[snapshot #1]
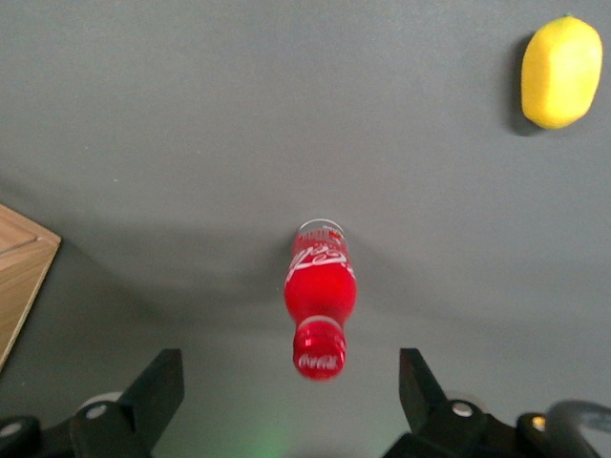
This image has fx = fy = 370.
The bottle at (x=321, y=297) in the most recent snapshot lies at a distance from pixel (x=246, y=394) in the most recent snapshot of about 251mm.
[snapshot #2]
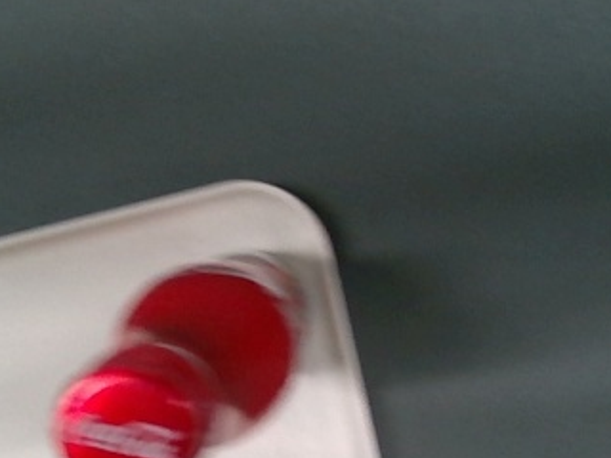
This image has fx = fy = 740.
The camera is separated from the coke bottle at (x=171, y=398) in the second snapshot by 168mm.
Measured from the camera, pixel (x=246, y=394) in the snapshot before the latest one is 414mm away.
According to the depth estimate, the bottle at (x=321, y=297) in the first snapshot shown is 225mm from the camera.
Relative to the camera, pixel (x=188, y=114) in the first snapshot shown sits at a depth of 330mm.
